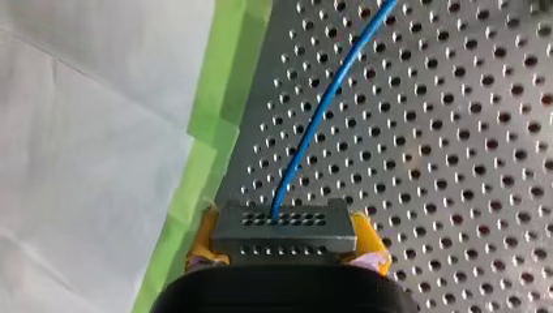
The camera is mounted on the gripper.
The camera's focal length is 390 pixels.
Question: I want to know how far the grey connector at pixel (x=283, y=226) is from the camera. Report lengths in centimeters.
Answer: around 11.6 cm

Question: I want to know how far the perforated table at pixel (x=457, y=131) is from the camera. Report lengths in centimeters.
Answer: around 29.2 cm

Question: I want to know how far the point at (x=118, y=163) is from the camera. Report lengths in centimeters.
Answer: around 41.4 cm

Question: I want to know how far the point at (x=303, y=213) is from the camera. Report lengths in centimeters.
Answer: around 12.2 cm

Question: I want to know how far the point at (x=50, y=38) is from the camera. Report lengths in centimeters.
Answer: around 42.3 cm

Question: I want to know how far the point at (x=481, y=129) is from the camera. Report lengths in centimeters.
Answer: around 28.9 cm

